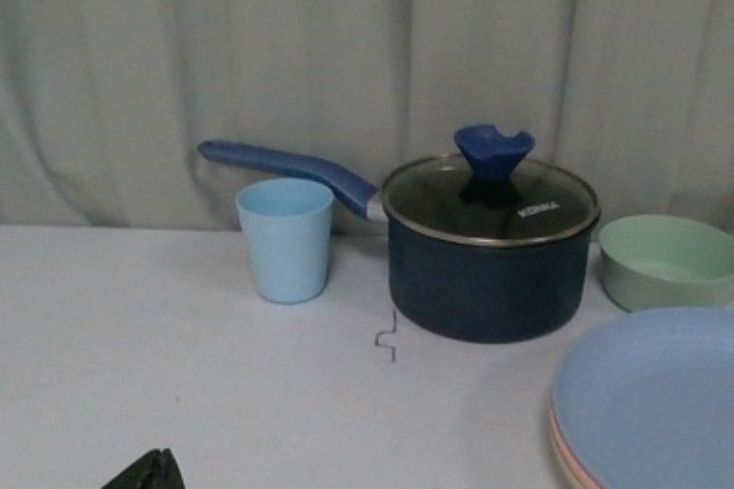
Does aligning the hand with the blue plate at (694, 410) involve moving right?
Yep
What's the depth of the blue plate in this frame? Report lengths in centimetres.
Around 50.0 cm
